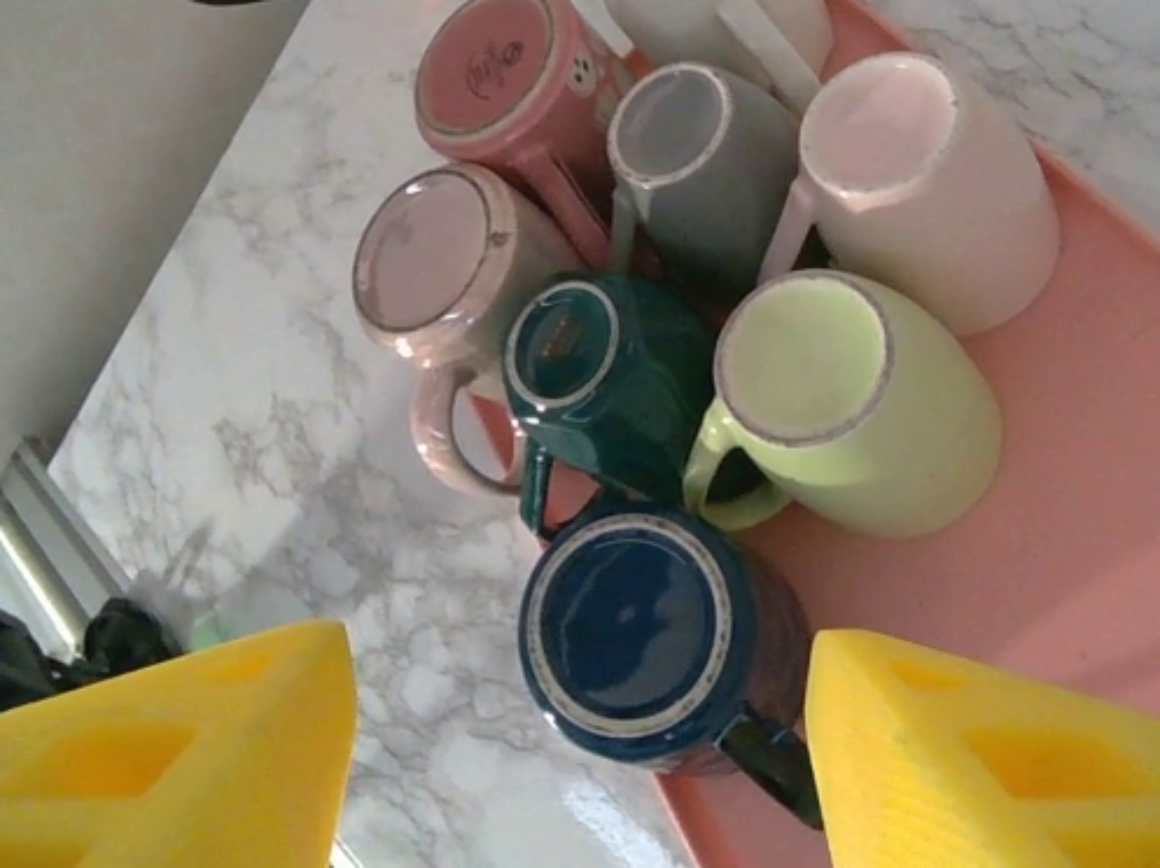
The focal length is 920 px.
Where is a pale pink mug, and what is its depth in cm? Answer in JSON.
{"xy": [923, 187], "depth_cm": 28.3}
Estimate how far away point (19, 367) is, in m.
0.70
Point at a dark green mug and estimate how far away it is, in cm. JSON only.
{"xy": [589, 360], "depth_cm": 31.5}
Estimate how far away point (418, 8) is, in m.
0.64
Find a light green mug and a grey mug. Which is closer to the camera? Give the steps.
Light green mug: pixel (846, 402), depth ≈ 27.0 cm
Grey mug: pixel (699, 150), depth ≈ 33.3 cm
Depths: 27.0 < 33.3
Answer: light green mug
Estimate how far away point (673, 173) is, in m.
0.34
